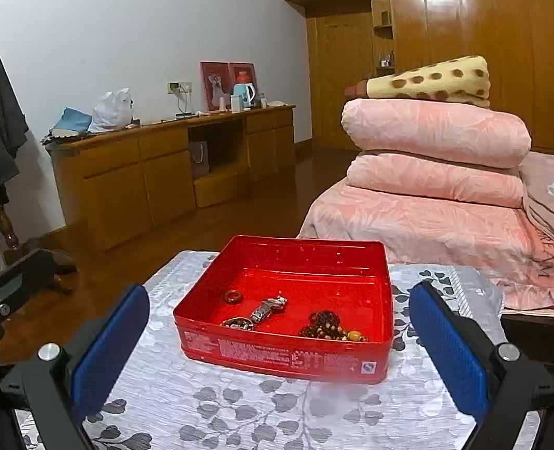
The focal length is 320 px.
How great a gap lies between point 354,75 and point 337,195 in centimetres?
321.1

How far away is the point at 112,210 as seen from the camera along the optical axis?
157.8 centimetres

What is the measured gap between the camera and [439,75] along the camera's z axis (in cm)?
85.8

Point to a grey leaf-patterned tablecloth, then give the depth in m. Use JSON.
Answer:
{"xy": [258, 429], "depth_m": 0.271}

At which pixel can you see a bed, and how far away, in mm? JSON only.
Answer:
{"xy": [460, 232], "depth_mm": 763}

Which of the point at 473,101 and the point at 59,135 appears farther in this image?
the point at 59,135

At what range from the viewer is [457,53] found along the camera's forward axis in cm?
248.7

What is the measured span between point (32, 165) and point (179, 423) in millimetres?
1892

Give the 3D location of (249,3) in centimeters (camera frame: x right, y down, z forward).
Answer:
(-29.6, -229.7, 274.5)

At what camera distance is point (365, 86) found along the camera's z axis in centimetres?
101.5

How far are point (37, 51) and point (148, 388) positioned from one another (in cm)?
201.2

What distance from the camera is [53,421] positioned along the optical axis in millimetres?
45

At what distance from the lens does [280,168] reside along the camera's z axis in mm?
2931

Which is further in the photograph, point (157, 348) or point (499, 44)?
point (499, 44)

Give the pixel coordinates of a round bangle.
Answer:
[236,323]

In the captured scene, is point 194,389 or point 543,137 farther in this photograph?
point 543,137

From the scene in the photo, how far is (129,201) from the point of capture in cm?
166.2

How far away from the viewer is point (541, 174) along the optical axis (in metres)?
1.087

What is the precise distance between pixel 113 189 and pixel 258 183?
1393mm

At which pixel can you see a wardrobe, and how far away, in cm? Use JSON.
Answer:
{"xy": [460, 40], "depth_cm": 241.0}

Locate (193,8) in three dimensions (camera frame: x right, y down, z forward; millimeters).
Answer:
(-724, -1830, 2191)
